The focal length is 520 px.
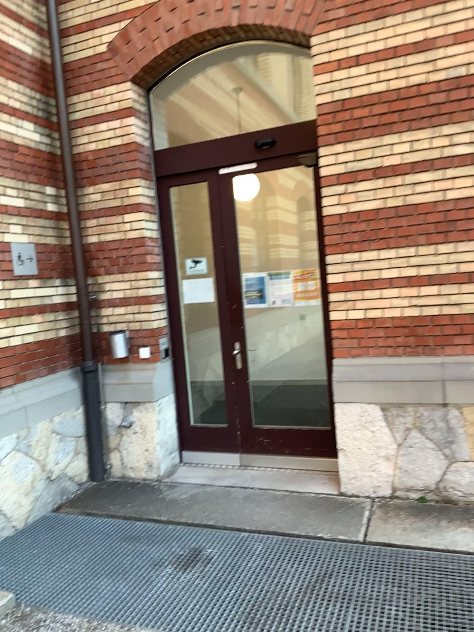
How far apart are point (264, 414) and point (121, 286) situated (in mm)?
1650

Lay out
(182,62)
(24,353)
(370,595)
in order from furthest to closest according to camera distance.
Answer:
(182,62) → (24,353) → (370,595)

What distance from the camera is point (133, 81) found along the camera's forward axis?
14.1 feet

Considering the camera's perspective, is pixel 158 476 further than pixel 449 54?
Yes

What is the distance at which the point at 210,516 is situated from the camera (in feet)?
12.1

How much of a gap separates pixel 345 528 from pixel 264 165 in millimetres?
2775

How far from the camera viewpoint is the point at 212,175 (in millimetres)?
4430

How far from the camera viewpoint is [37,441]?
4.02m

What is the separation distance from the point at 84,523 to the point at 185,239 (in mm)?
2434

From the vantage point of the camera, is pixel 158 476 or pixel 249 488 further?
pixel 158 476

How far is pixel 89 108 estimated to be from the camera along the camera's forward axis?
447cm

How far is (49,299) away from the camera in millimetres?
4359

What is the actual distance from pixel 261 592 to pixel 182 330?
8.06 ft

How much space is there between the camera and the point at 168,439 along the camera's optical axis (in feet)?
15.3

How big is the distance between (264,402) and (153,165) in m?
2.26

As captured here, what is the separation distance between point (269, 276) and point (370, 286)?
0.95m

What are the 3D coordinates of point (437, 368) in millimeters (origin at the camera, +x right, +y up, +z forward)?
(1372, -401, 3576)

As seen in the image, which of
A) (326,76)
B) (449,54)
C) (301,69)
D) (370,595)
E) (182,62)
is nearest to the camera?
(370,595)

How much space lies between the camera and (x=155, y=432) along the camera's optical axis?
15.0ft

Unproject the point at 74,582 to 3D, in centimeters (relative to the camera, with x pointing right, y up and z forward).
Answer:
(-93, -156, 300)

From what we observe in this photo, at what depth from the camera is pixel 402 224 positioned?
12.0 feet

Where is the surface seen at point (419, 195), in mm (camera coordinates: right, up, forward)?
(1263, 784, 3600)

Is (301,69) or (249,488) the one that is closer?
(249,488)
